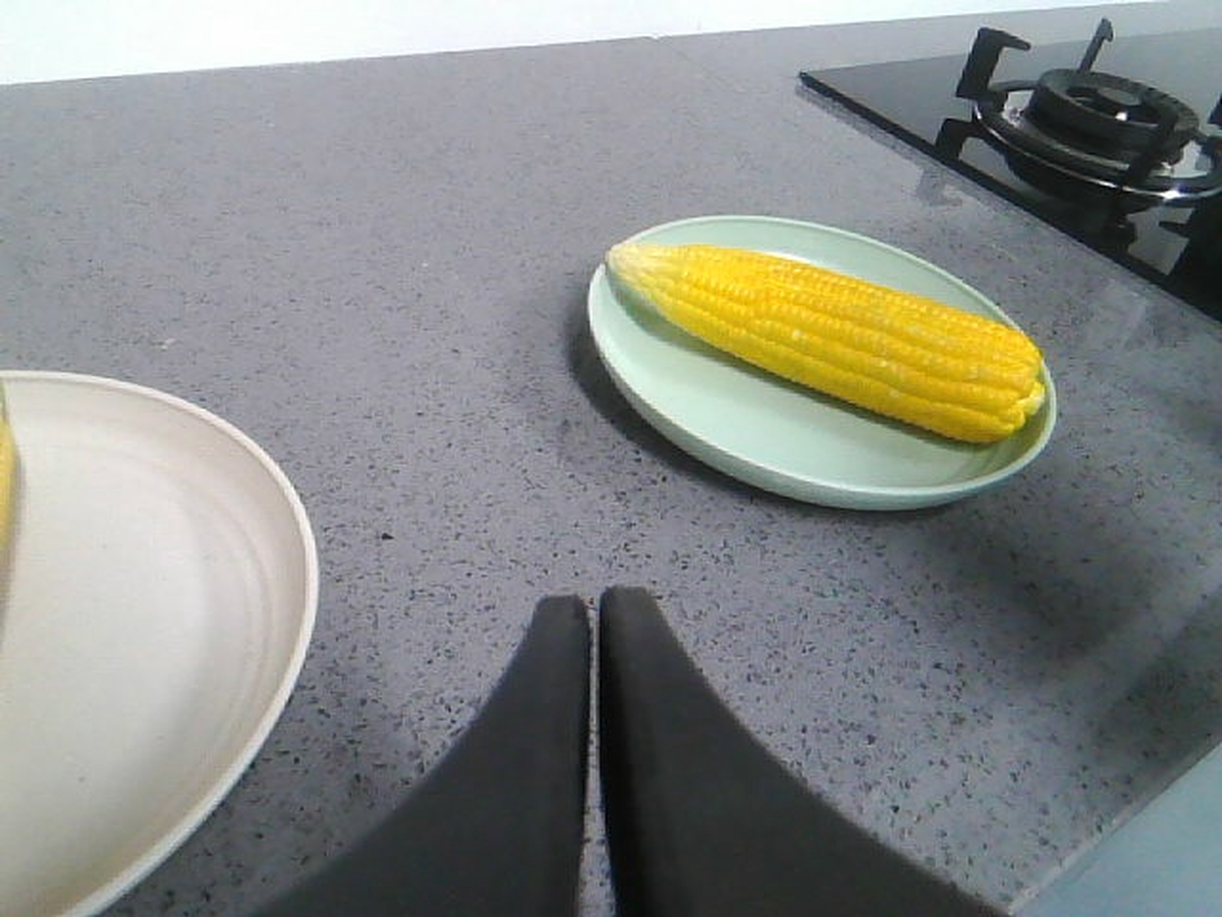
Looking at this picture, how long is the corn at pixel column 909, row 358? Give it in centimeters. 18.2 centimeters
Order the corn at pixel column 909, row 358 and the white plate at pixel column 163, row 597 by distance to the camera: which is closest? the white plate
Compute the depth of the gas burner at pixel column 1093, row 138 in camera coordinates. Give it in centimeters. 60.4 centimeters
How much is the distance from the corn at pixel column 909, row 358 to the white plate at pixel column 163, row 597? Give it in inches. 10.7 inches
